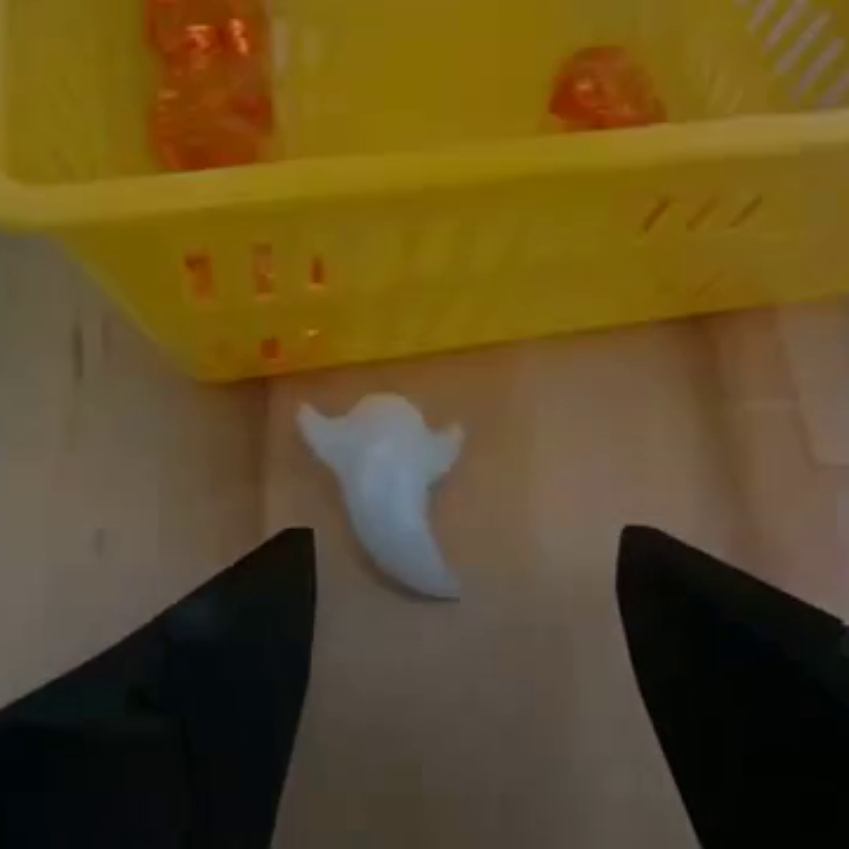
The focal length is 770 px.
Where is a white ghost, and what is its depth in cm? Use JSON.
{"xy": [387, 456], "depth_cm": 11.0}
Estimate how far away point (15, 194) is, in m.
0.069
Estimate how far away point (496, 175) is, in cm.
7.8
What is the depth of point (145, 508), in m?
0.117
